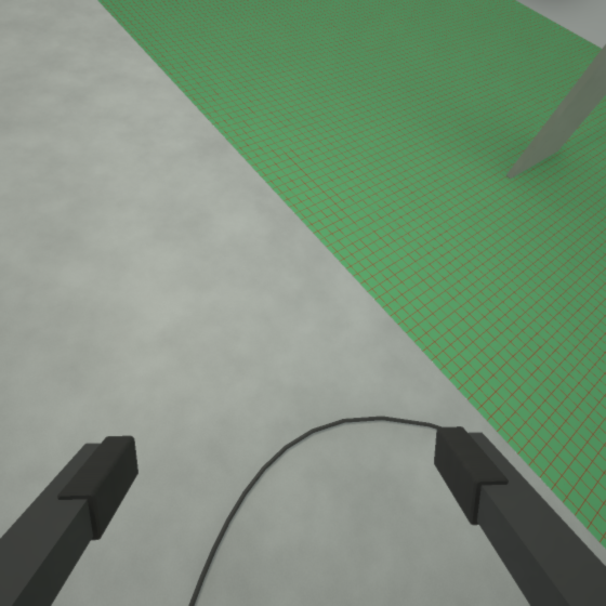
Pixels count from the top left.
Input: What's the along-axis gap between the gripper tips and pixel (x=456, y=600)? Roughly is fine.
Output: Approx. 10 centimetres.
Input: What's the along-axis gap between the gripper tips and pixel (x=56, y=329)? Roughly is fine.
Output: Approx. 21 centimetres.
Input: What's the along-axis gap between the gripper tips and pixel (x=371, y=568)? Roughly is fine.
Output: Approx. 11 centimetres.
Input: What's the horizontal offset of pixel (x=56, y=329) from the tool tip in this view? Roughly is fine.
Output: 19 centimetres to the left to line up with pixel (x=56, y=329).
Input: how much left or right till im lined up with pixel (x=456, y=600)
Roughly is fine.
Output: From here, 11 centimetres to the right.
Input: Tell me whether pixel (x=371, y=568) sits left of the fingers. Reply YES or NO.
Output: NO
